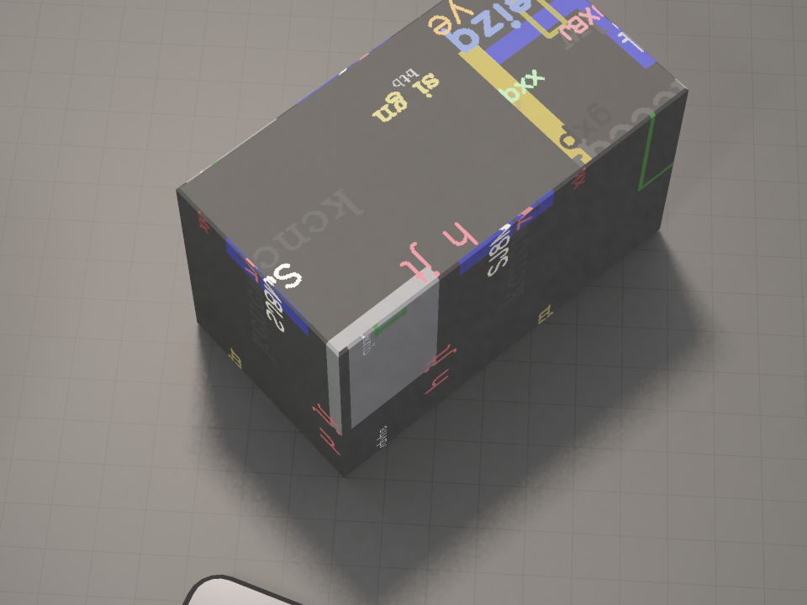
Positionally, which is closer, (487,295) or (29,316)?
(487,295)

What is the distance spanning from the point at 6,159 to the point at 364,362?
0.16m

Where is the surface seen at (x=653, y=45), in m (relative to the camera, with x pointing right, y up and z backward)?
(0.079, 0.081, -0.699)

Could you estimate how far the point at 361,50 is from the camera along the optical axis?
0.70 meters

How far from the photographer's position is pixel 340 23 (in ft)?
2.30

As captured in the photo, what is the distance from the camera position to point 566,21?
0.61 m

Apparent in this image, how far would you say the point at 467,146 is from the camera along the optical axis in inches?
23.25

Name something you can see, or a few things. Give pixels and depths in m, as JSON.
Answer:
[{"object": "box", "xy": [429, 211], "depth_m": 0.581}]

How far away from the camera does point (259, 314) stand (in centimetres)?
59.3

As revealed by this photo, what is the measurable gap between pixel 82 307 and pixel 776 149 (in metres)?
0.22

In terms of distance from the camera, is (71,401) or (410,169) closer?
(410,169)

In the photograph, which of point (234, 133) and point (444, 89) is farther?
point (234, 133)

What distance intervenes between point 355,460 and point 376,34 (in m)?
0.15

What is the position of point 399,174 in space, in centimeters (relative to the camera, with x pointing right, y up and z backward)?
(-0.1, 3.4, -58.6)

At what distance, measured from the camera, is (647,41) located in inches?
27.54

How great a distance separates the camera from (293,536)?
0.62 m

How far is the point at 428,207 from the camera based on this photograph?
22.88 inches

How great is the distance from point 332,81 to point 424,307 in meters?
0.07
